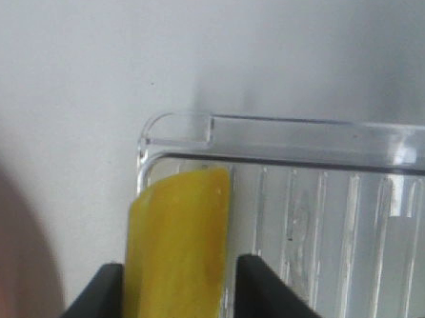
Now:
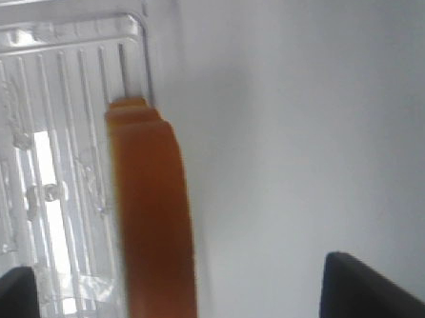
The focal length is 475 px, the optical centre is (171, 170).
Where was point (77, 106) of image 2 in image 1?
[391, 255]
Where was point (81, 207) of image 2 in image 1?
out of view
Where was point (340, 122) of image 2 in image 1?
out of view
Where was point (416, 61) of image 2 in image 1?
out of view
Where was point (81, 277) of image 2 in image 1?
out of view
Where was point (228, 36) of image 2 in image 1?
out of view
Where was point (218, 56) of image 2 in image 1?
out of view
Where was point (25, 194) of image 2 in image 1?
out of view
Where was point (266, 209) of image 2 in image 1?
out of view
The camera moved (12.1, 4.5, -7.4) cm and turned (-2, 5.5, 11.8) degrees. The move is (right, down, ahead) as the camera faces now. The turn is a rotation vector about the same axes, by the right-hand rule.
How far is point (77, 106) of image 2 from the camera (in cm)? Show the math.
Same point in image 1: (391, 255)
Lens distortion: small
With the camera's turn undone = (391, 255) rotated by (2, -5.5, -11.8) degrees = (348, 195)
Disparity in x = 348 - 77 = 271 px
Pixels from centre = 348 - 171 = 177 px
Depth = (focal length * move right - pixels from centre * move ahead) / disparity = (475 * 12.1 - 177 * (-7.4)) / 271 = (5747.5 - (-1309.8)) / 271 = 7057.3 / 271 = 26.0 cm
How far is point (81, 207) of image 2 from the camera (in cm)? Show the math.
Same point in image 1: out of view, so can't triangulate
Depth by eye ≈ 27.3 cm
